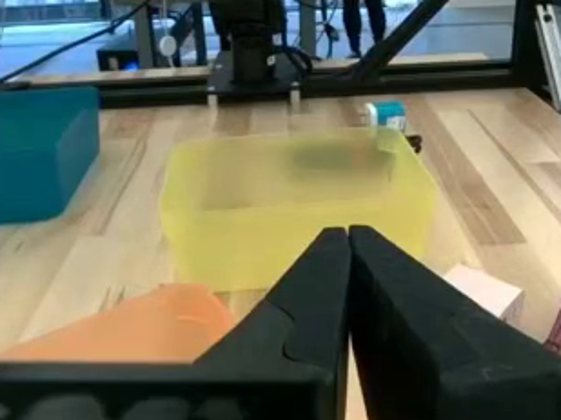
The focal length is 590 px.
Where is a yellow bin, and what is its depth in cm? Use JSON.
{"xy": [260, 190], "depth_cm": 50.1}
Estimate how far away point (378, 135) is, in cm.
48.4
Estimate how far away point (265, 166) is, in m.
0.494
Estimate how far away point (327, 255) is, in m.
0.091
